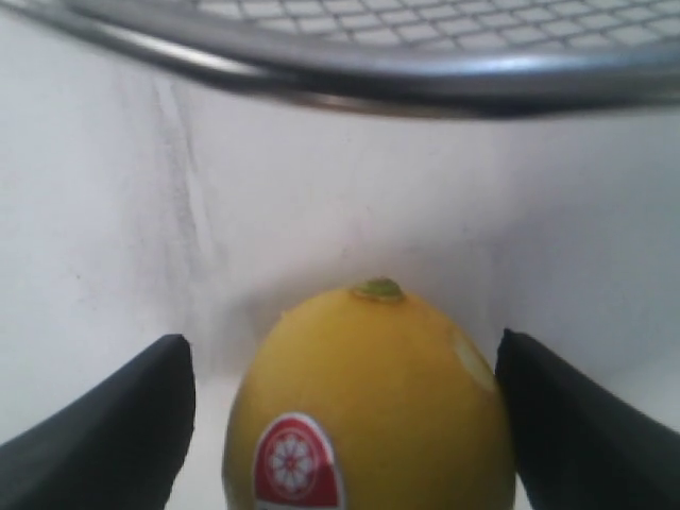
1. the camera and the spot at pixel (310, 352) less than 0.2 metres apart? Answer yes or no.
yes
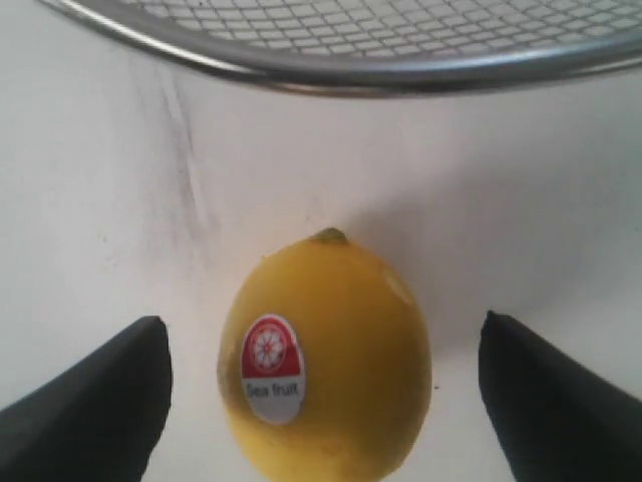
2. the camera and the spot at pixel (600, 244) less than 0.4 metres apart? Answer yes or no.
yes
